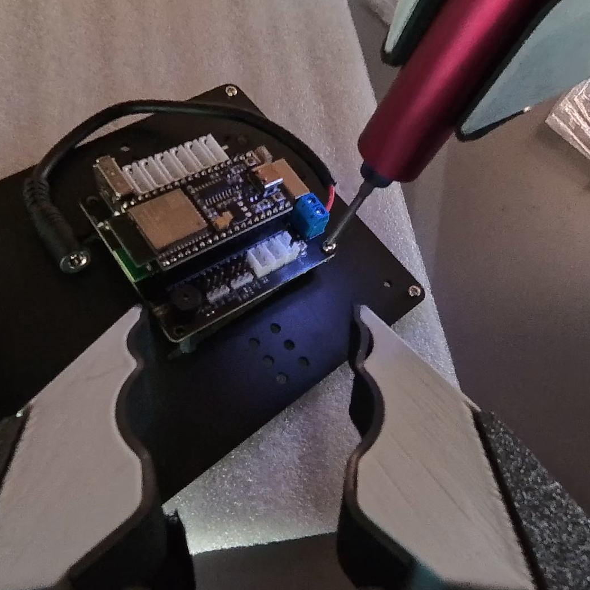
What's the depth to the spot at (82, 45)? -> About 223mm
Find the depth of the spot at (252, 101). -> About 233mm
Would you say the spot at (511, 485) or the spot at (374, 63) is farther from the camera? -> The spot at (374, 63)
